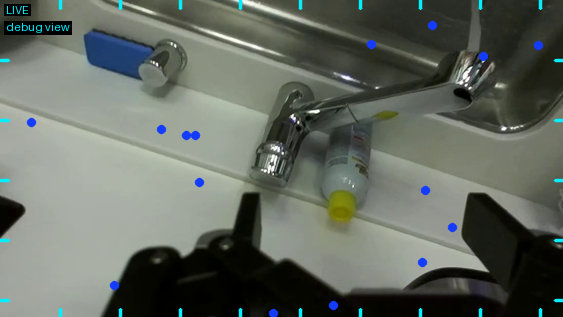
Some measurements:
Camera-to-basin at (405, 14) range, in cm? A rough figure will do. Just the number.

63

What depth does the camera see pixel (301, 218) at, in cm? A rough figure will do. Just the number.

50

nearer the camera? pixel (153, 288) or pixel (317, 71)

pixel (153, 288)

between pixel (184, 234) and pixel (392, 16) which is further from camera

pixel (392, 16)

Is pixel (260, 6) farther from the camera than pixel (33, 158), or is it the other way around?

pixel (260, 6)

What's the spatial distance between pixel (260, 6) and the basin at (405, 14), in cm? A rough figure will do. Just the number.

24

